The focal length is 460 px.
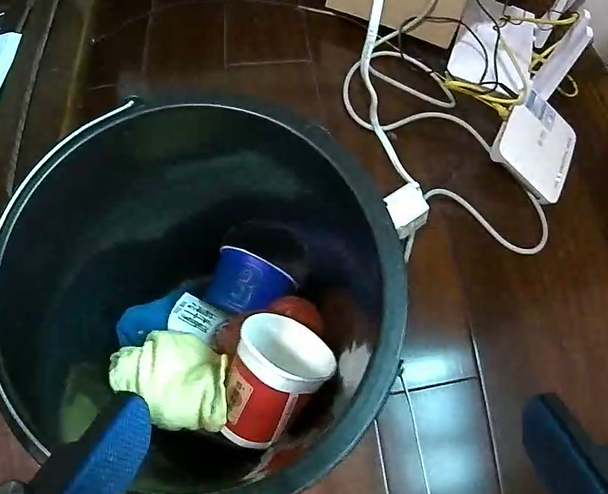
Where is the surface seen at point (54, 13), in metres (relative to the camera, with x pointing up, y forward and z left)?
(0.331, 0.521, 0.357)

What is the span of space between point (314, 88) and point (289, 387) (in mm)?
435

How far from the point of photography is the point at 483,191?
1.795 ft

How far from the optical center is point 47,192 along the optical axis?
256mm

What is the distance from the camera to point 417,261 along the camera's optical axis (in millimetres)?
507

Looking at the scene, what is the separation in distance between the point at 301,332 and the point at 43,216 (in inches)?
7.76

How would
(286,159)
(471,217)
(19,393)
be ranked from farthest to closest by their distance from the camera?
(471,217), (286,159), (19,393)

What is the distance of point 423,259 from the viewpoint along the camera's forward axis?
0.508m

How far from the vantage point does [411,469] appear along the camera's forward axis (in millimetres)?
420

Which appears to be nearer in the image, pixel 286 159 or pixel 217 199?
pixel 286 159

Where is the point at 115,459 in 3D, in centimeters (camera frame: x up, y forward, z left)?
(-4.7, 9.0, 4.3)

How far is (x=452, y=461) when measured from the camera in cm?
42.5

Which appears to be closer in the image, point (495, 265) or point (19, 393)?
point (19, 393)

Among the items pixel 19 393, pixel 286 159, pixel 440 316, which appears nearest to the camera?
pixel 19 393

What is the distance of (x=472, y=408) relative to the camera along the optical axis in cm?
44.7

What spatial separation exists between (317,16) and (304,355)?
55.6 cm

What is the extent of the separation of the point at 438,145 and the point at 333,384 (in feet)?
1.267

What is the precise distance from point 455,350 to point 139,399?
0.426 meters

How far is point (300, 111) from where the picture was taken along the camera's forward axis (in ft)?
1.901

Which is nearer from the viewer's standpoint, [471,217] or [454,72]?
[471,217]

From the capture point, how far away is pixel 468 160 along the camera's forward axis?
0.563 meters

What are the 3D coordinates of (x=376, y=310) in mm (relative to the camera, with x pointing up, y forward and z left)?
(-34, 241, -38)

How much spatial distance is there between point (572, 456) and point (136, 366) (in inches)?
12.36
